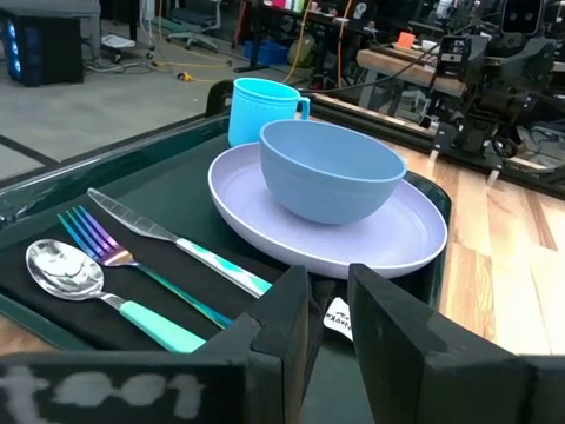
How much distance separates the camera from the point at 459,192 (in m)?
0.59

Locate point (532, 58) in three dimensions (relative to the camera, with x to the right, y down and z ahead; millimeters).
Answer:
(306, -188, 452)

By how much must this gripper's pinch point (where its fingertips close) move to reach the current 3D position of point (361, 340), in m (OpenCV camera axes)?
(0.004, 0.010, -0.021)

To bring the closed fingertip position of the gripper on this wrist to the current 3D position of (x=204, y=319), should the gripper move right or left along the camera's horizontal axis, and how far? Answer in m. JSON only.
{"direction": "left", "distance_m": 0.069}

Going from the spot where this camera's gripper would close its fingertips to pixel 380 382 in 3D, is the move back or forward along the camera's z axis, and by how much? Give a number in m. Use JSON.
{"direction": "back", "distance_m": 0.032}

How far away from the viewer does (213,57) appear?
16.081 ft

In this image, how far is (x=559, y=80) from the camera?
1.501 feet

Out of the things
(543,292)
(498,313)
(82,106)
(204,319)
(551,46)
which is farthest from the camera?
(82,106)

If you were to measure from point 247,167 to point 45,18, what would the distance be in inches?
130.40

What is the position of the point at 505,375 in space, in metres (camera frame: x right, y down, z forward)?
(0.024, 0.017, 0.039)

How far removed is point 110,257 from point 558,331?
40.1cm

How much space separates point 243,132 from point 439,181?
0.33m

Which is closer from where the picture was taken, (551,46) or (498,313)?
(498,313)

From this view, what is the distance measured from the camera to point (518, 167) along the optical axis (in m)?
0.68

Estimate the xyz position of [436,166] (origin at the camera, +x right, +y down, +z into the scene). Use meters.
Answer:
(0.277, -0.082, 0.677)

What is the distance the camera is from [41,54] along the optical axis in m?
3.01

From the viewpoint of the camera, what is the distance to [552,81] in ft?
1.52

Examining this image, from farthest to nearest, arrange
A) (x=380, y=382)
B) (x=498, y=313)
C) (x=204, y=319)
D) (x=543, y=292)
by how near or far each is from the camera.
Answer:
(x=543, y=292)
(x=498, y=313)
(x=204, y=319)
(x=380, y=382)

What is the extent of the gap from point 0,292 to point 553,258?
1.851 ft

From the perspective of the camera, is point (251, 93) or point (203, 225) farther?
point (251, 93)

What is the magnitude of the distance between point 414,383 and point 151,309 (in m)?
0.24

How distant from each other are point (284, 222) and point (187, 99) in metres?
3.46

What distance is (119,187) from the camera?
0.40 metres

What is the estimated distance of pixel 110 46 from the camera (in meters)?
3.86

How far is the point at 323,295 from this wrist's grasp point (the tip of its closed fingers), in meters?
0.20

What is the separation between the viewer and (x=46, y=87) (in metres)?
3.14
